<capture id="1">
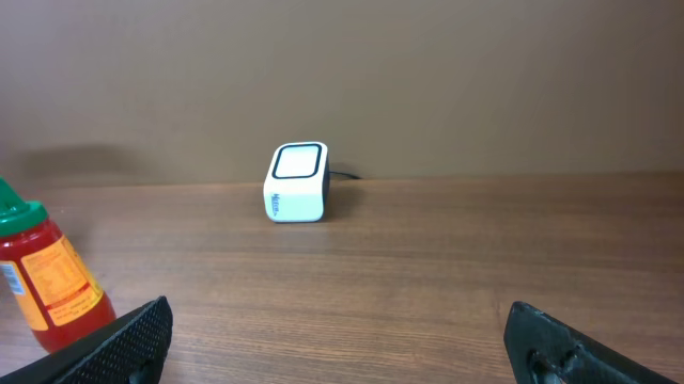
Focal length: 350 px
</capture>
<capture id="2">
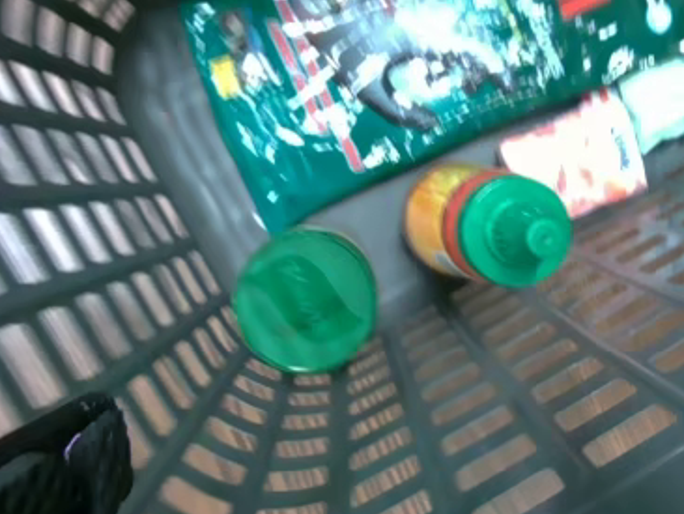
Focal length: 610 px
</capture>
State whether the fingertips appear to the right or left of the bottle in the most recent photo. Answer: Left
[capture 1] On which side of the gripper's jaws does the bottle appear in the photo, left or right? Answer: Left
